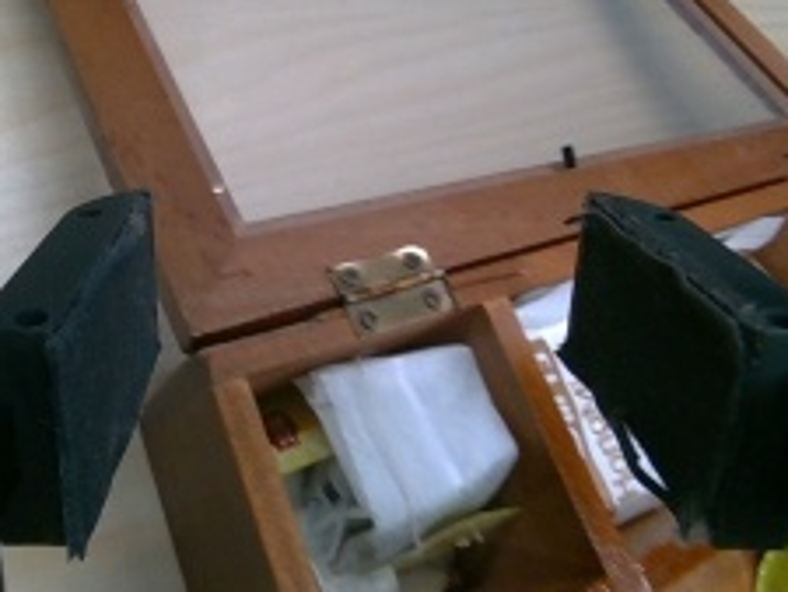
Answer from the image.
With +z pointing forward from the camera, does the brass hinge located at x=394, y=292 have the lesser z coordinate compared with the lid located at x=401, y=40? yes
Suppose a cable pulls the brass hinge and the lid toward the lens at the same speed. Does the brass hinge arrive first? yes
